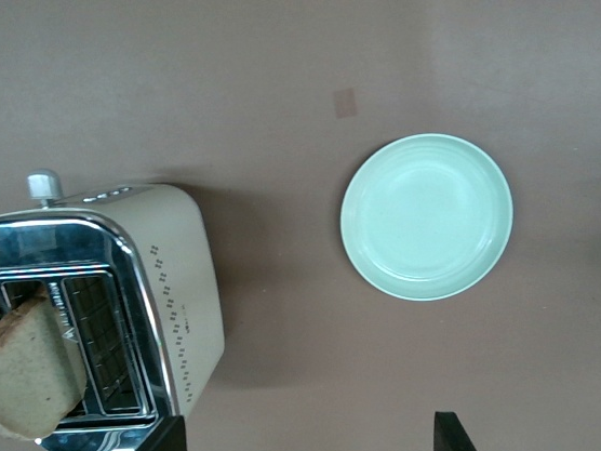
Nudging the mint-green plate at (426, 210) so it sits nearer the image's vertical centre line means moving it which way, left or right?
left
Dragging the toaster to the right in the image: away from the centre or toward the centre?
toward the centre
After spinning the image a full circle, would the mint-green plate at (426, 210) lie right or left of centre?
right
